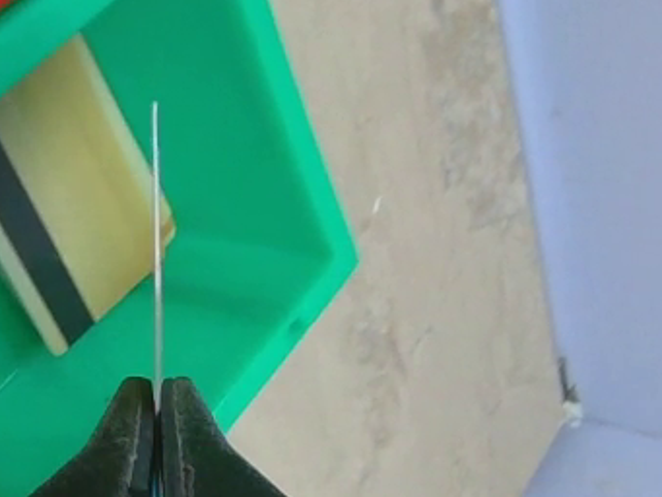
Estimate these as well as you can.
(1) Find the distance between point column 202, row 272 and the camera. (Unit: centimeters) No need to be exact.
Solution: About 26 cm
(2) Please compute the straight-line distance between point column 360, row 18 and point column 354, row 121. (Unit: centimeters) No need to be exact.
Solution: About 4 cm
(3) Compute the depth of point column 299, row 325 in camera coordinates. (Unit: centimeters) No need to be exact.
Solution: About 24 cm
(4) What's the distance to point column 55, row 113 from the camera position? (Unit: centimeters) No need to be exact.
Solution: About 23 cm
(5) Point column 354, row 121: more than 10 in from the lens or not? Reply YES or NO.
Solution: YES
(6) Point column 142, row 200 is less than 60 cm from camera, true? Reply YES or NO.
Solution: YES
